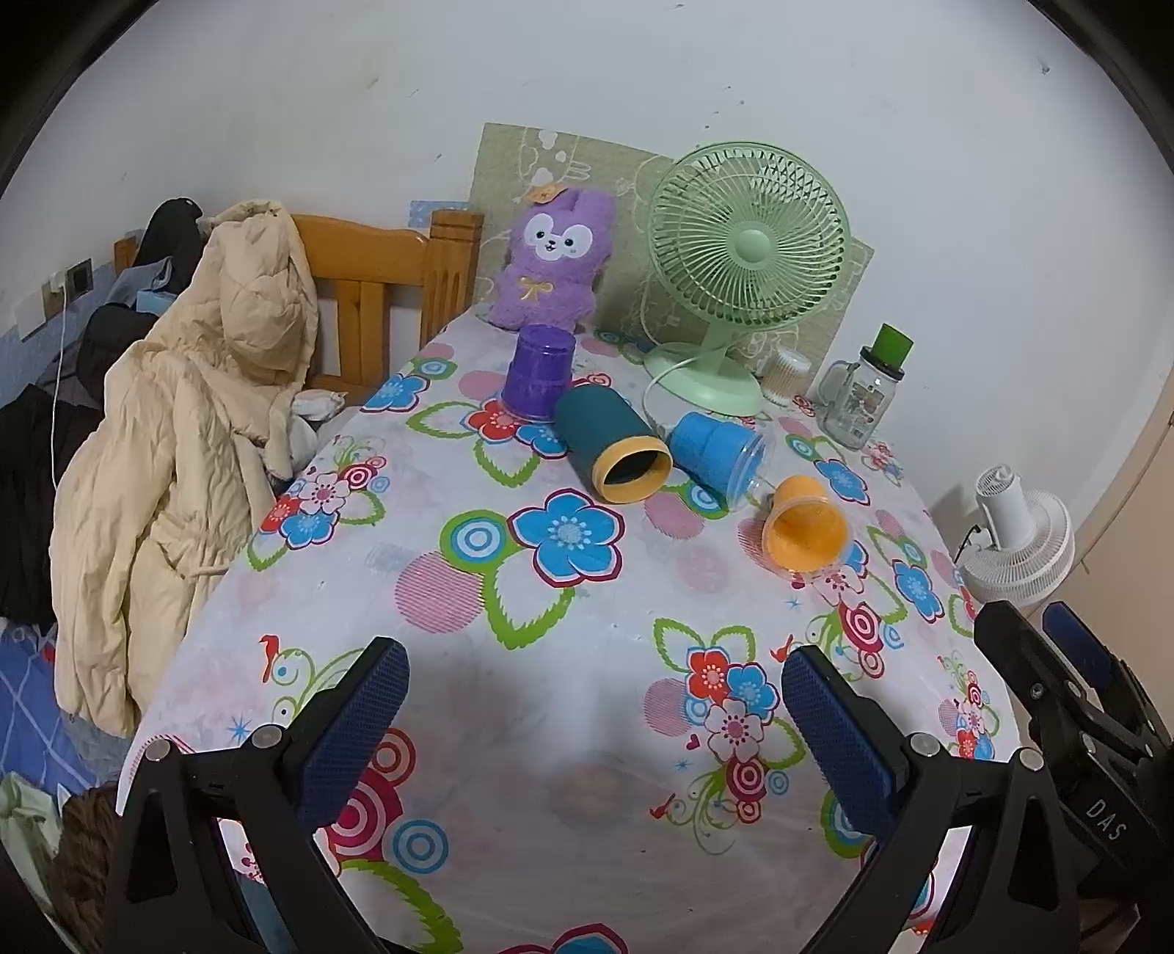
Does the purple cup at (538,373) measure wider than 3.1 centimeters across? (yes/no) Yes
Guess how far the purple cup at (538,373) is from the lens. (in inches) 15.4 inches
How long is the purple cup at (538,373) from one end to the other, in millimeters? 92 millimeters
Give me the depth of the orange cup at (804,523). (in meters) 0.368 meters
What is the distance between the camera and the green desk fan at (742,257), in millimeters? 379 millimeters
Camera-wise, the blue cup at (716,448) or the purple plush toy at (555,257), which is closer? The blue cup
